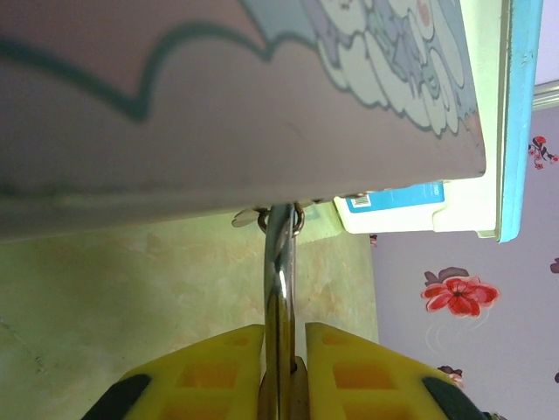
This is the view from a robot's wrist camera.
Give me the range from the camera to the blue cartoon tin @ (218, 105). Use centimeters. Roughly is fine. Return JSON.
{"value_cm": 4}
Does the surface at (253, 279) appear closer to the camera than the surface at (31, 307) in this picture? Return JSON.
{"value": false}
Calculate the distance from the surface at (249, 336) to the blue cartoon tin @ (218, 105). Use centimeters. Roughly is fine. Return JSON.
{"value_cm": 6}
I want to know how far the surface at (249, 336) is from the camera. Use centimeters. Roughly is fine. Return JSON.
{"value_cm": 8}
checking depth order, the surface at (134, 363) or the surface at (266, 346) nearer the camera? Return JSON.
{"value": "surface at (266, 346)"}
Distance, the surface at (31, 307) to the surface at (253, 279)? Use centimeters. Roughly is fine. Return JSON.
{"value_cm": 12}
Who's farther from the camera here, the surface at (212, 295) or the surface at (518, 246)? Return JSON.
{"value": "surface at (518, 246)"}
